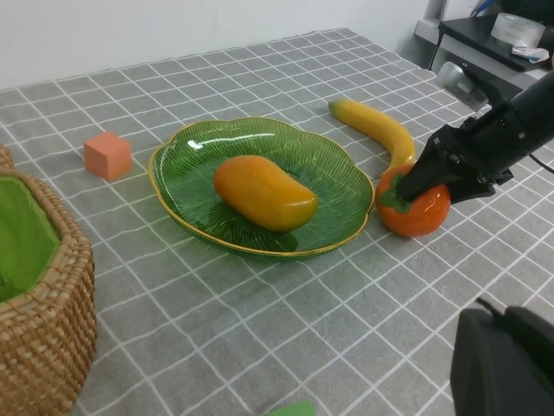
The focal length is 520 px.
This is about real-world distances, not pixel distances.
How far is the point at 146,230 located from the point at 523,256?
0.457 metres

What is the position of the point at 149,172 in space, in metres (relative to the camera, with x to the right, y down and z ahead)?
(-0.142, -0.040, 0.588)

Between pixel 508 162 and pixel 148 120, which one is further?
pixel 148 120

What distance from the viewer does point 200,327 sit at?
47.4cm

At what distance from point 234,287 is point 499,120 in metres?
0.305

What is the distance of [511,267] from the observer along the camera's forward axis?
62.2cm

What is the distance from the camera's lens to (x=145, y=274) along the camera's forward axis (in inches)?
20.23

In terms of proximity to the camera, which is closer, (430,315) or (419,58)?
(430,315)

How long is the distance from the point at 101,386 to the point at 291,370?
0.511 feet

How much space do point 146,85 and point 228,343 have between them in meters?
0.502

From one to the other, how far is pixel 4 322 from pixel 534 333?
0.293m

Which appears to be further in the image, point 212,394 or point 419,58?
point 419,58

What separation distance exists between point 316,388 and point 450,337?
6.33 inches

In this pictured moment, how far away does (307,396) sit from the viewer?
437 mm

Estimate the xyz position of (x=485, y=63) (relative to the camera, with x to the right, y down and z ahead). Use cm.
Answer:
(52.5, -36.4, 130.7)

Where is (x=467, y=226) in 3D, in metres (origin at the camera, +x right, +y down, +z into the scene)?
(0.248, 0.025, 0.674)

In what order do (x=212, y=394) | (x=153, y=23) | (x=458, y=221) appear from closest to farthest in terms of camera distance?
(x=212, y=394) < (x=458, y=221) < (x=153, y=23)

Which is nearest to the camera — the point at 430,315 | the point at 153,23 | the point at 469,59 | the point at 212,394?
the point at 212,394

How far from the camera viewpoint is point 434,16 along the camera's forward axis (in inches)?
56.18

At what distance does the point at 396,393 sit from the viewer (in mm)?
455

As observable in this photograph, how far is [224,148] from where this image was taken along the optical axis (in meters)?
0.678

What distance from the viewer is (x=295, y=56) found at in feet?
3.395

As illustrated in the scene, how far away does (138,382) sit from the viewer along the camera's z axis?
42.1cm
